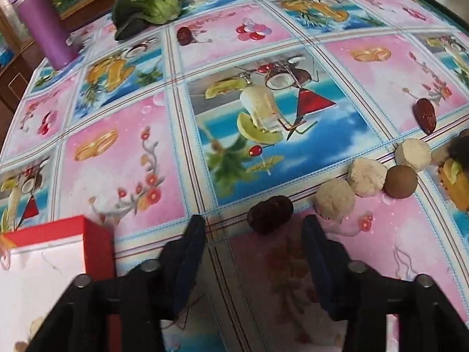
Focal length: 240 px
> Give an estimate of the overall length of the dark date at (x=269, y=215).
about 1.1 inches
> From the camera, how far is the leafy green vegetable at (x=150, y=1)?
about 10.0 inches
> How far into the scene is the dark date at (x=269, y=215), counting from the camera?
about 5.0 inches
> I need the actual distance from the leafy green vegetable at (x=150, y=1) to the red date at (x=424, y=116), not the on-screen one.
about 13.8 inches
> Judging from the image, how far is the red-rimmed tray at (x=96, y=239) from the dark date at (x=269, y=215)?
about 4.2 inches
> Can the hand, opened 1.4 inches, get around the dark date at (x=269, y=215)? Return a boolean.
true
